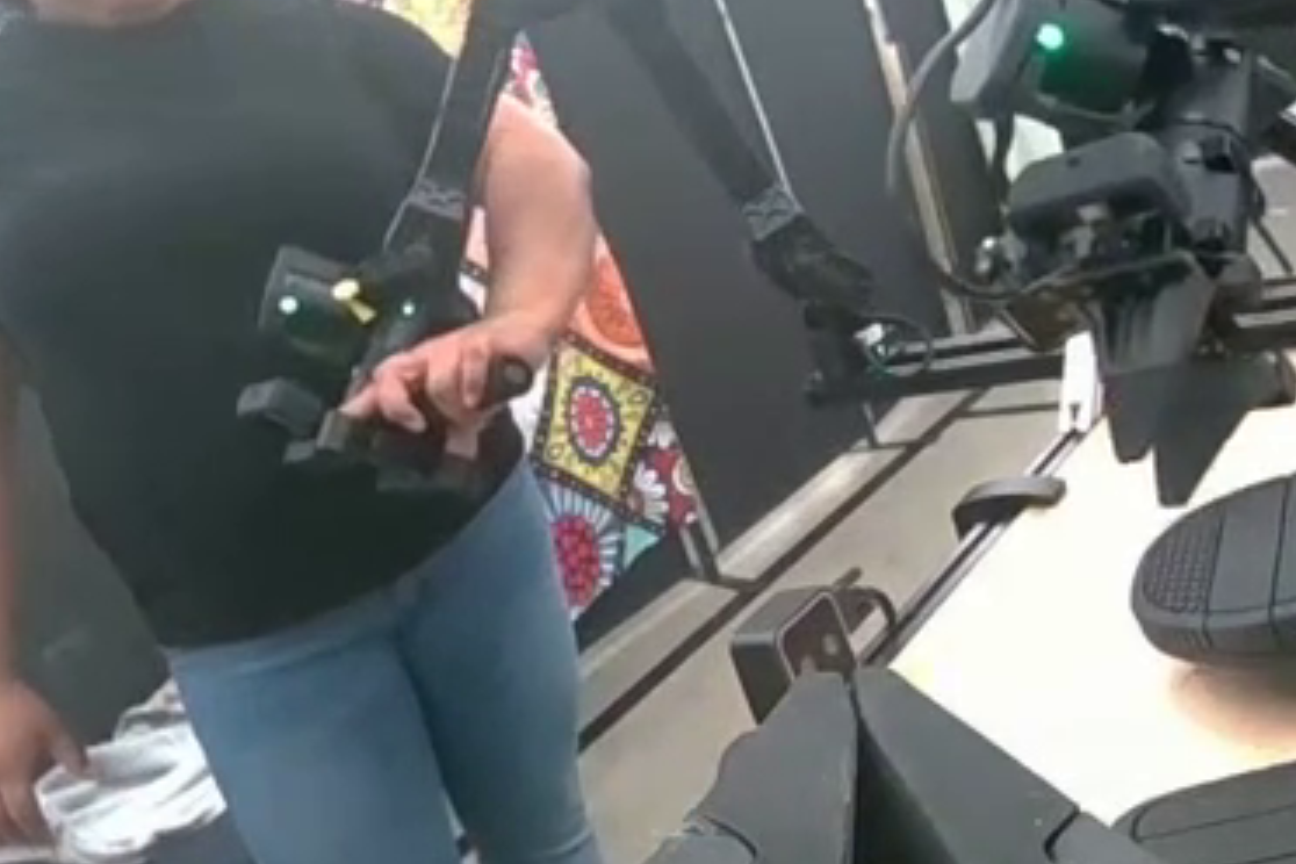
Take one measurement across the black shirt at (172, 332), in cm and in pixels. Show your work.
True size ~ 39.2 cm
Edge pixels: (153, 23), (192, 642)
Size in pixels = sqrt((192 - 153)**2 + (642 - 23)**2) = 620 px
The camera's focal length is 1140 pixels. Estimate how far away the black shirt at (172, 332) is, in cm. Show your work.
Depth = focal length * true size / size in pixels = 1140 * 39.2 / 620 = 72.1 cm
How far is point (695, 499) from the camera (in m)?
2.817
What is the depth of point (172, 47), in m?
0.684
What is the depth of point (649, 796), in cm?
204.9
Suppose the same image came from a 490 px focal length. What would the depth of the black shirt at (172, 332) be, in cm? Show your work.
Depth = focal length * true size / size in pixels = 490 * 39.2 / 620 = 31.0 cm
